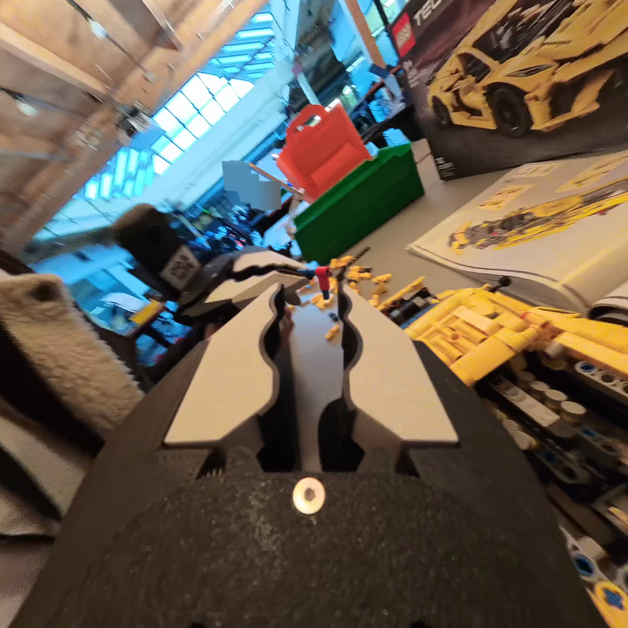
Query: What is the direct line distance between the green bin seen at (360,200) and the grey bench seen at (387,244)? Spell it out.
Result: Twelve centimetres
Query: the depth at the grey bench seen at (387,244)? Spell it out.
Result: Forty-seven centimetres
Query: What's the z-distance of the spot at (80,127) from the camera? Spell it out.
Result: Three hundred ninety-two centimetres
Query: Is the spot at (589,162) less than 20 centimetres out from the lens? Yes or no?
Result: No
